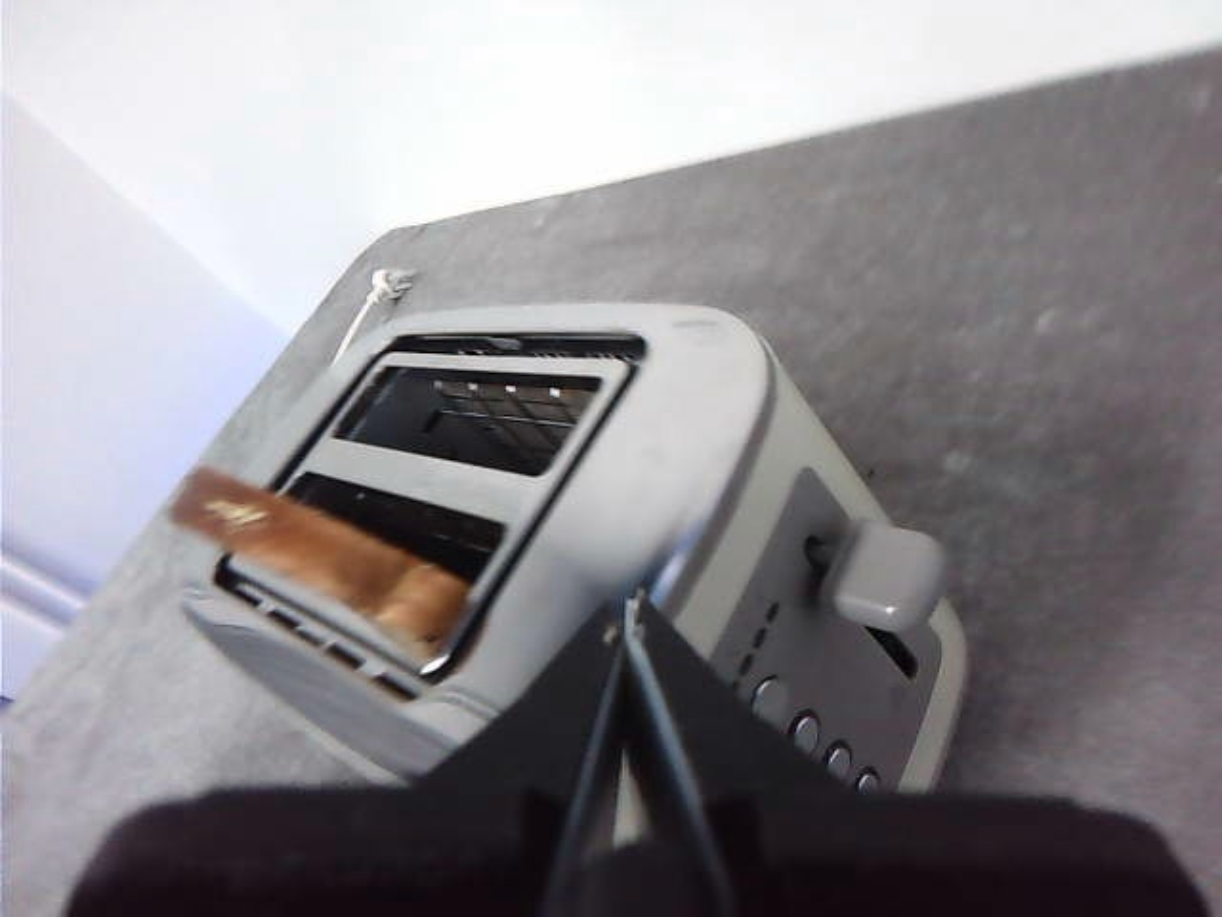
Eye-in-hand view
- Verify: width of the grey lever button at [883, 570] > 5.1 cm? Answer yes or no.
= no
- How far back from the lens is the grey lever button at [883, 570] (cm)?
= 21.6
